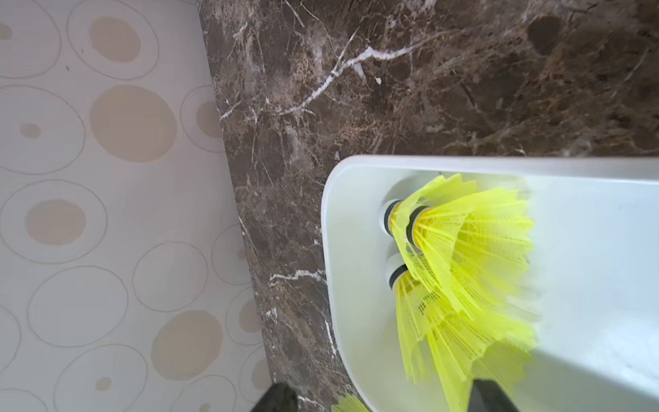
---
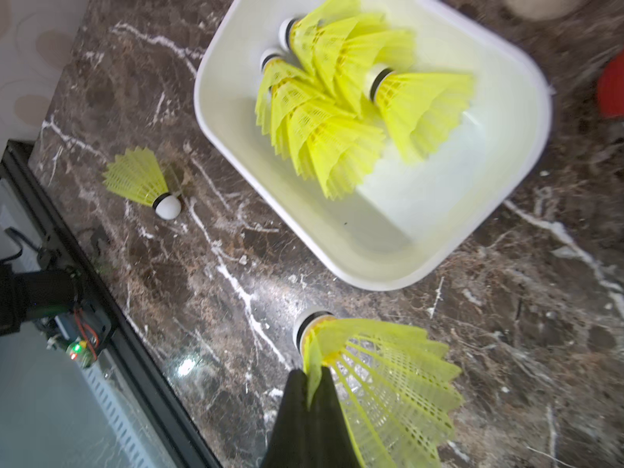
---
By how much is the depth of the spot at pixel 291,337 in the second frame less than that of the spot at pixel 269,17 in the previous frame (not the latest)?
4 in
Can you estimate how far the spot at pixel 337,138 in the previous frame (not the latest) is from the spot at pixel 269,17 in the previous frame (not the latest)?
6 in
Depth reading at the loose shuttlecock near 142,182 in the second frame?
12 in
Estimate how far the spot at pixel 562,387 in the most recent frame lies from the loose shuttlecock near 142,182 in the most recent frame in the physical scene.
17 in
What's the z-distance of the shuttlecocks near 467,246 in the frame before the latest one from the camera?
8 in
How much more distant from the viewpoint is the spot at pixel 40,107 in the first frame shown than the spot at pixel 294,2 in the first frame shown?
7 in
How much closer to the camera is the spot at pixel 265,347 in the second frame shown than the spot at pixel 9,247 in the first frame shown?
8 in
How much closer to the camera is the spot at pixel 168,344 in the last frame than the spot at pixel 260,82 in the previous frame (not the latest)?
3 in
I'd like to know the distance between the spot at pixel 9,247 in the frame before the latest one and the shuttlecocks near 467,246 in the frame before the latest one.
22 in
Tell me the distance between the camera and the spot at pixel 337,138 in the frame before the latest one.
12 in
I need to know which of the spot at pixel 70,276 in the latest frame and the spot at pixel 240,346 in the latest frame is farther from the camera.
the spot at pixel 70,276 in the latest frame
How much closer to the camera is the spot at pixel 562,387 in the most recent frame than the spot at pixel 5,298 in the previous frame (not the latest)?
12 in
